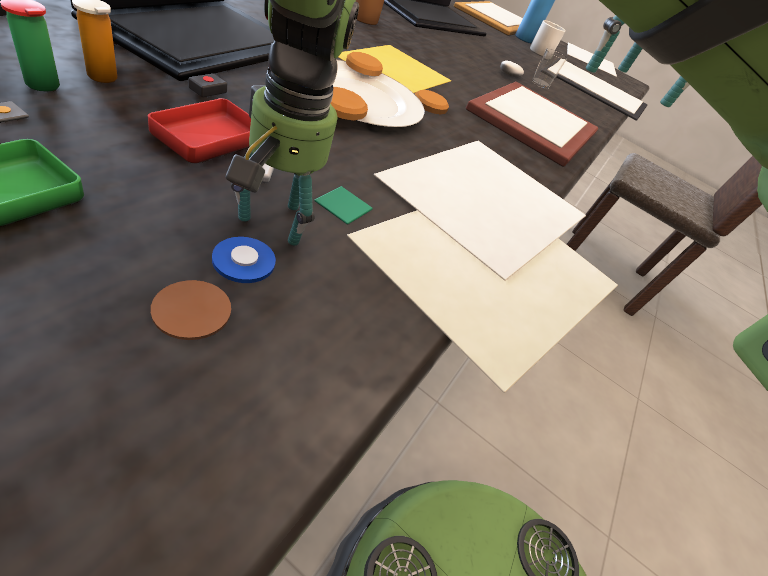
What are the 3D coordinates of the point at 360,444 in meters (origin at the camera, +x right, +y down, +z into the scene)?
(-0.020, 0.136, 0.376)

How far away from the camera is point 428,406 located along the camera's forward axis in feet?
4.358

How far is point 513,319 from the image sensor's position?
1.776 feet

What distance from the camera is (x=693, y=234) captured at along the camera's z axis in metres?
1.680

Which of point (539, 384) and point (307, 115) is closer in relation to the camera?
point (307, 115)

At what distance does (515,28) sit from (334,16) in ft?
5.580

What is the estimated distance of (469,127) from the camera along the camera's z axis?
3.041 ft

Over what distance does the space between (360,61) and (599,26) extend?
11.985 ft

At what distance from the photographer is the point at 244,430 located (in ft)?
1.153

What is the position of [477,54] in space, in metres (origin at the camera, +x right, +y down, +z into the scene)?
(0.291, -0.727, 1.344)

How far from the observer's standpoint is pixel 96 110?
57.6 centimetres

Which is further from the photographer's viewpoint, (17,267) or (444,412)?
(444,412)

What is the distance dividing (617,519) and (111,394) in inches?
55.83

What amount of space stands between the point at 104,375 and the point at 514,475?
46.95 inches

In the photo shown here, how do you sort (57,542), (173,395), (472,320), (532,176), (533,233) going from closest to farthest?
(57,542)
(173,395)
(472,320)
(533,233)
(532,176)

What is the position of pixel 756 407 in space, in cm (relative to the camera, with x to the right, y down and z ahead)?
(156.7, 50.3, 181.7)

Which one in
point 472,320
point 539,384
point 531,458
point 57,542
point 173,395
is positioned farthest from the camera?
point 539,384

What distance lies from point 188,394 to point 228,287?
0.124 metres

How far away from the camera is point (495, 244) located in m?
0.639

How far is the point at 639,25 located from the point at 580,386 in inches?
64.50

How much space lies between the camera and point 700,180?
368.4cm

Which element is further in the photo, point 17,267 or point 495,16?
point 495,16

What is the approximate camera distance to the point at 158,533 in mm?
289
